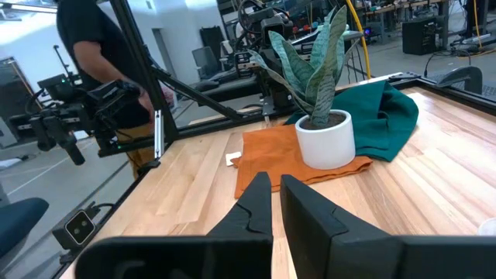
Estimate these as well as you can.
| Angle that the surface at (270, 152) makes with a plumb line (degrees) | 79 |
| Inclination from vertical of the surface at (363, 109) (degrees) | 61 |
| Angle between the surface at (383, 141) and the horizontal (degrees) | 7 |
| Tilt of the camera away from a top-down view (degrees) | 67 |
